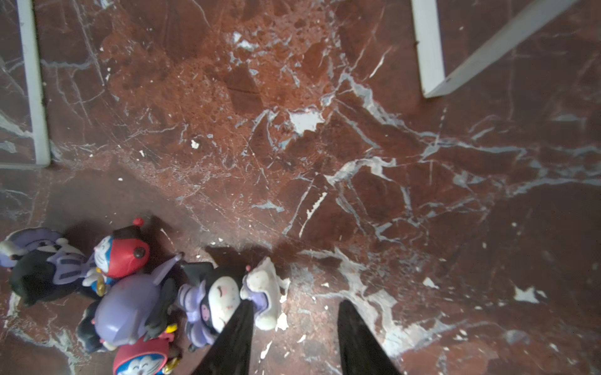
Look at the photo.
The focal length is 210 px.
Tell me which of the spot at pixel (85, 158) and the spot at pixel (403, 282) sits nearer to the lens. Tell me briefly.
The spot at pixel (403, 282) is in front.
For the log: distance between the spot at pixel (337, 146) and the spot at pixel (403, 282)? Measure in cm. Tell me briefly.
It comes to 8.8 centimetres.
please estimate depth for the spot at pixel (450, 216)
Measure in cm. Tell me briefly.
Depth: 12.4 centimetres.
